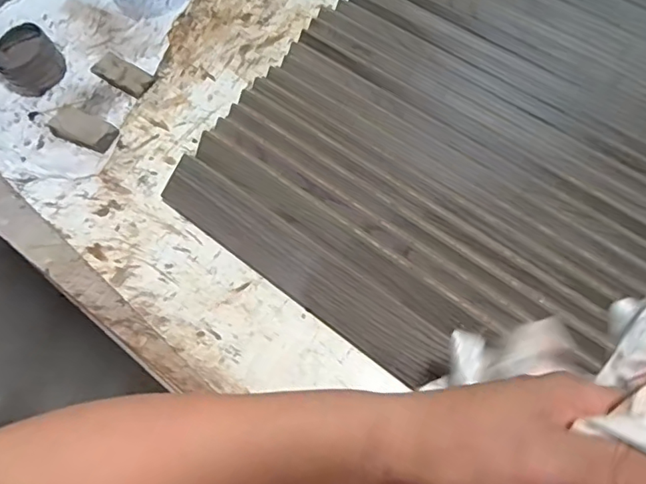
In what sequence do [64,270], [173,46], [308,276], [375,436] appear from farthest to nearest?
[173,46] → [64,270] → [308,276] → [375,436]

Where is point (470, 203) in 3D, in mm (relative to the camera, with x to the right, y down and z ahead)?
(141, -38, 480)

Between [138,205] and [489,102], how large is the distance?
0.38m

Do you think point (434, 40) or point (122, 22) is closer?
point (434, 40)

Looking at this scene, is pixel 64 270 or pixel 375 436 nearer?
pixel 375 436

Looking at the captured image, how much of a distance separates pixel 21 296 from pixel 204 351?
4.524ft

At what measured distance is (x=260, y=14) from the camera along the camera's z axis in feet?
2.09

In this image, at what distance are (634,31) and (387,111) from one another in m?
0.29

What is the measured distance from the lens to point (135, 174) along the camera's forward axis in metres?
0.56

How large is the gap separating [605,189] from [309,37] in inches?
13.80

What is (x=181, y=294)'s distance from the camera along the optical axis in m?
0.51

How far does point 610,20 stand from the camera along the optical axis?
532 mm

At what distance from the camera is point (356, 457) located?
0.23 meters

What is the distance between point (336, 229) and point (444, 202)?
107 millimetres

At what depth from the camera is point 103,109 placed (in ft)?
2.00

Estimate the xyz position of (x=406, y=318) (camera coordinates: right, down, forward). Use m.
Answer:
(0.074, 0.065, 0.452)

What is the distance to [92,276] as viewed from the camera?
1.740 ft

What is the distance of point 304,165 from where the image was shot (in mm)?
504

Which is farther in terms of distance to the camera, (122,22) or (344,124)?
(122,22)

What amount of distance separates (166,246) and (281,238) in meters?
0.12

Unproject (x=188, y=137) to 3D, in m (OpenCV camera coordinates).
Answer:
(-0.149, -0.118, 0.578)

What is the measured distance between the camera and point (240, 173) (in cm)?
50.8

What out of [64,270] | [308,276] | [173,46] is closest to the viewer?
[308,276]
